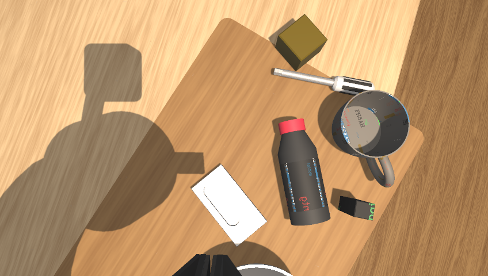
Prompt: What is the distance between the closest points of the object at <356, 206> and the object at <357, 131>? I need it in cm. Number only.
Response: 2.5

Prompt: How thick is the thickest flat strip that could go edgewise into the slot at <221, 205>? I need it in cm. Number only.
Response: 1.6

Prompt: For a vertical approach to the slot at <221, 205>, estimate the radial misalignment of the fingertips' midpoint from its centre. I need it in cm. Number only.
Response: 1.9

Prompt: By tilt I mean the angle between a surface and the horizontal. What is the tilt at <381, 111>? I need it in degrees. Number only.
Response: 81

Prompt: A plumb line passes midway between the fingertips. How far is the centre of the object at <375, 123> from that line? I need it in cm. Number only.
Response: 16.7

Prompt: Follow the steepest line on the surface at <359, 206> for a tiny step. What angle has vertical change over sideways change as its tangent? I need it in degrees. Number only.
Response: 0

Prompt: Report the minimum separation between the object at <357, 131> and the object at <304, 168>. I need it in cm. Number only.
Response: 2.4

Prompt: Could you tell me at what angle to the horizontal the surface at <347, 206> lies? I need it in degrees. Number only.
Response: 90

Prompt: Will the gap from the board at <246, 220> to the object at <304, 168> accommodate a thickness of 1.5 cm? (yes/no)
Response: yes

